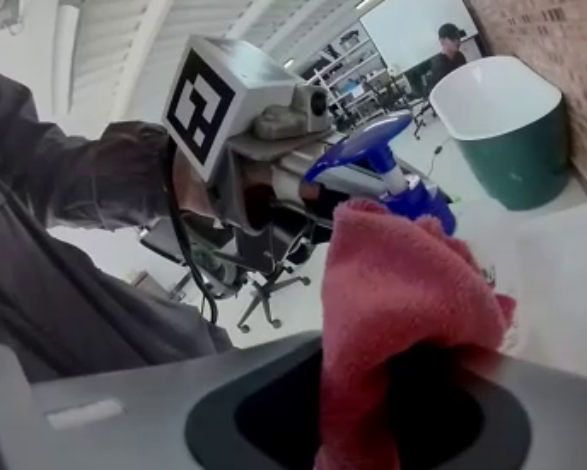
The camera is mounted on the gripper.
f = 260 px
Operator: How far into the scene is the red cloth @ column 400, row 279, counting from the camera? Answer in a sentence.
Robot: The z-distance from the camera to the red cloth @ column 400, row 279 is 0.086 m.
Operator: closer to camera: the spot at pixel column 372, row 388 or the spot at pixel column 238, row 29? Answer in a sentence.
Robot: Comparing the spot at pixel column 372, row 388 with the spot at pixel column 238, row 29, the nearer to the camera is the spot at pixel column 372, row 388.
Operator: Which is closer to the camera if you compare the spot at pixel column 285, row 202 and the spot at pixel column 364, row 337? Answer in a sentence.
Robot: When the spot at pixel column 285, row 202 and the spot at pixel column 364, row 337 are compared by distance to the camera, the closer is the spot at pixel column 364, row 337.
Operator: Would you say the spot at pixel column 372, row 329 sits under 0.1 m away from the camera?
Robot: yes
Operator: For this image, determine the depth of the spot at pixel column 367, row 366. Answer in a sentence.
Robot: The z-distance from the camera to the spot at pixel column 367, row 366 is 0.081 m.
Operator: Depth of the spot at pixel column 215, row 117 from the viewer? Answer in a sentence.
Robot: From the look of it, the spot at pixel column 215, row 117 is 0.136 m from the camera.
